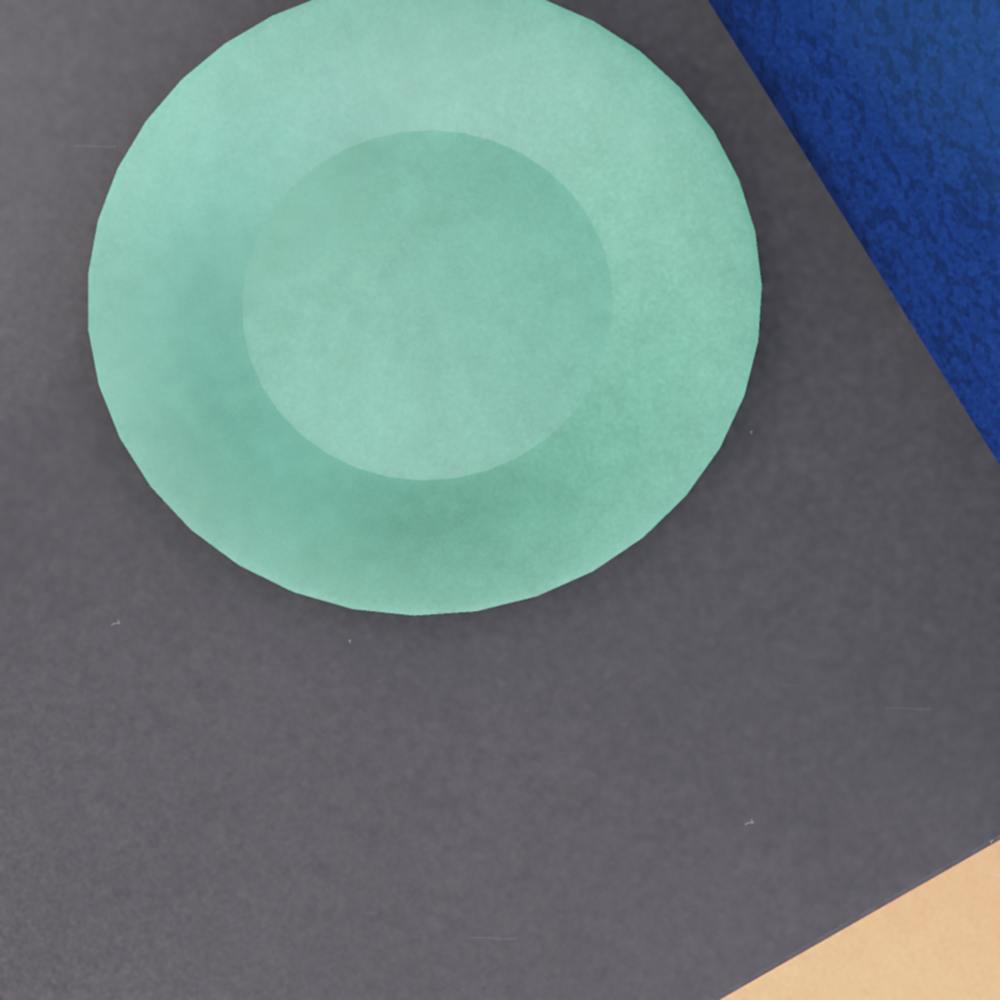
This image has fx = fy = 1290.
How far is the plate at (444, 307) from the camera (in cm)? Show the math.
True size: about 22.5 cm
Edges: (88, 307), (759, 307)
Size in pixels = 759 - 88 = 671 px
Depth = focal length * true size / size in pixels = 1290 * 22.5 / 671 = 43.3 cm
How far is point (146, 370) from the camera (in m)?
0.433
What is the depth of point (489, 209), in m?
0.460
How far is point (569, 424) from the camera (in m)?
0.442
